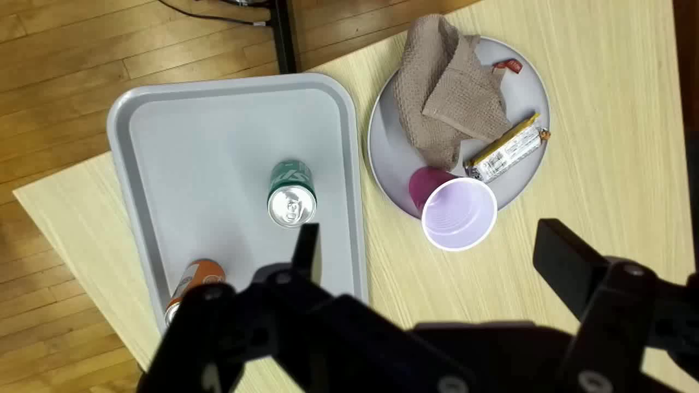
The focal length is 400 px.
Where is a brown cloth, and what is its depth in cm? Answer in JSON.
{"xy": [450, 100], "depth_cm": 47.9}
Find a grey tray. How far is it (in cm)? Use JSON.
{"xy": [202, 134], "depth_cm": 51.1}
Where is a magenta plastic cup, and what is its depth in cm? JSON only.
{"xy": [455, 201], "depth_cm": 54.1}
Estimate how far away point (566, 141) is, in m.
0.596
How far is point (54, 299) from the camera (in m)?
1.302
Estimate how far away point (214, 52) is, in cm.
114.6
